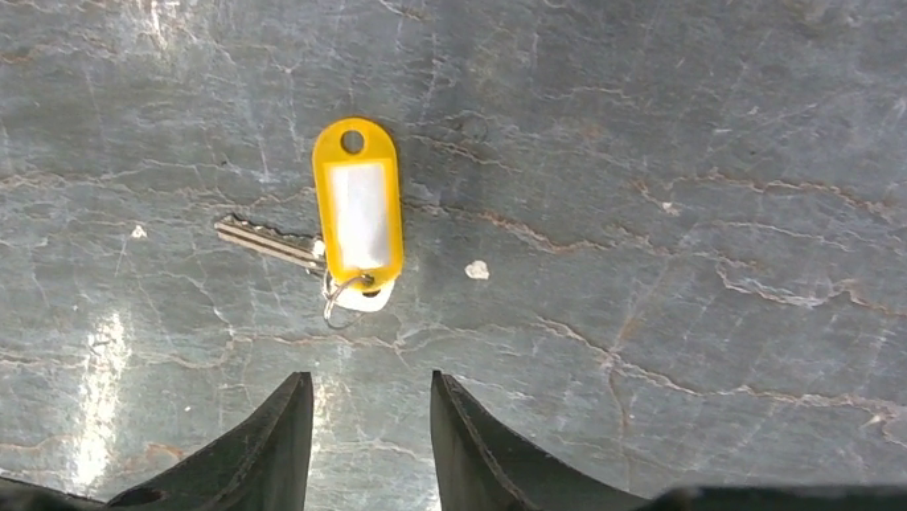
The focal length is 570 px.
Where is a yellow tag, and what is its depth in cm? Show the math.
Position in the image: (354, 151)
Edges: (350, 118), (369, 291)
Apparent span = √((369 − 350)² + (291 − 118)²) = 174 px
Actual span ≈ 4.9 cm
Depth = focal length × actual span ÷ apparent span = 570 × 4.9 ÷ 174 = 16.1 cm
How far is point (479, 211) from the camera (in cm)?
15.8
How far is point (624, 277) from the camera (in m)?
0.169
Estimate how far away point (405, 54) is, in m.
0.137
